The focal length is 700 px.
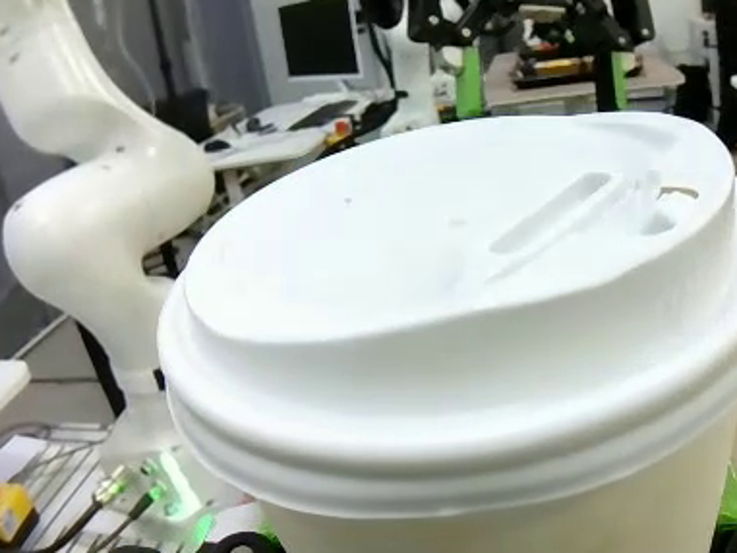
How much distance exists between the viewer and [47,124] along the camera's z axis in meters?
0.62

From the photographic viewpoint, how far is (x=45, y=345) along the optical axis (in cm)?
341.4

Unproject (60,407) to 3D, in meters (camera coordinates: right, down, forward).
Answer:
(-1.319, 0.551, 2.774)

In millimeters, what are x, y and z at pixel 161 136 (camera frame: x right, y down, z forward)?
(-217, -142, 699)

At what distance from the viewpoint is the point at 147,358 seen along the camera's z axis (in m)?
0.71

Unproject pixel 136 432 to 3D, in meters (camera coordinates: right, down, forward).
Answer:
(-0.265, 0.174, 0.754)

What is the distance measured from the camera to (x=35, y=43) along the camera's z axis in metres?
0.59

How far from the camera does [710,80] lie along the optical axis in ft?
13.99

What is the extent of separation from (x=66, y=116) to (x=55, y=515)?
1.644 feet

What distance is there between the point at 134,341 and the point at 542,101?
1456 millimetres

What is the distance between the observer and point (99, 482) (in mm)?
867

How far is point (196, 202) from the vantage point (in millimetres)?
727

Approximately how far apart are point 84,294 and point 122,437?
21.0 cm

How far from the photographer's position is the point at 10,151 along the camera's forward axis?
3390mm

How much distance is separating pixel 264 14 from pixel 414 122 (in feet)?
15.26

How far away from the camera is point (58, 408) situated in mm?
2779
